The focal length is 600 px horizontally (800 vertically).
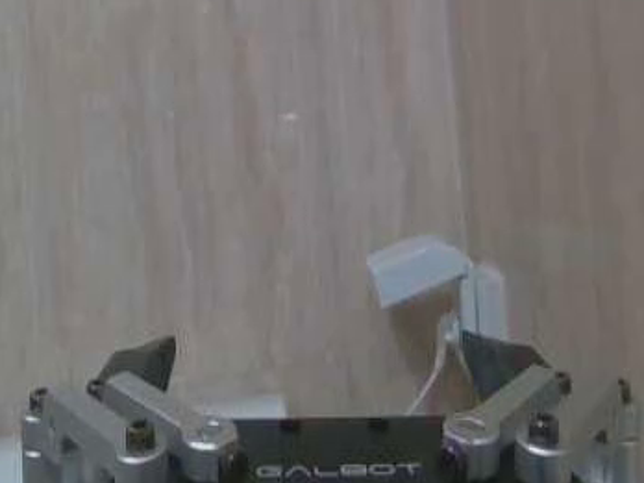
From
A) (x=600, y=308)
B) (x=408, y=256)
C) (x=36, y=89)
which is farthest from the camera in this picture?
(x=36, y=89)

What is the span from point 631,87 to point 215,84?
59.4 centimetres

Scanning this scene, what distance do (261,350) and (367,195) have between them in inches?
9.16

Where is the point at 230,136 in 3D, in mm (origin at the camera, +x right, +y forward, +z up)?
(-138, 873, 120)

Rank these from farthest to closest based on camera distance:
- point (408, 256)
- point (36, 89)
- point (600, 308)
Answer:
point (36, 89) > point (408, 256) > point (600, 308)

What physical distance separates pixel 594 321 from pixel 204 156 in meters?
0.560

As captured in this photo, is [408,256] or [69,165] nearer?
[408,256]

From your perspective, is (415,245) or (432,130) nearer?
(415,245)

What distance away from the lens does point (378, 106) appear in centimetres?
88.1

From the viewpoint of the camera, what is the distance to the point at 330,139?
0.881 m

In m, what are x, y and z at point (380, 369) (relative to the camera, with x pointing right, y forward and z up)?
(0.084, 0.899, -0.137)

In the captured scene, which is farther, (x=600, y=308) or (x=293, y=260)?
(x=293, y=260)

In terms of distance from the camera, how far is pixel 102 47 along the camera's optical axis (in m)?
0.854

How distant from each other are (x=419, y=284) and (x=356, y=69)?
272mm

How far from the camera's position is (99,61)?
85.5 centimetres

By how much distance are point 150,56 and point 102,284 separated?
0.263m

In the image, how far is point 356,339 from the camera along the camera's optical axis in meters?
0.897

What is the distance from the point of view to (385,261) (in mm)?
770

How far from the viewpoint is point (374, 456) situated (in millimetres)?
134

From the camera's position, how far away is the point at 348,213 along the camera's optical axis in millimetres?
888

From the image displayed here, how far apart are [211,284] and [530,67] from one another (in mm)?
504

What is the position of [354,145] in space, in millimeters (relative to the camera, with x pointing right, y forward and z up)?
(46, 883, 110)

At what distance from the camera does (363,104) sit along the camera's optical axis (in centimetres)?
88.0
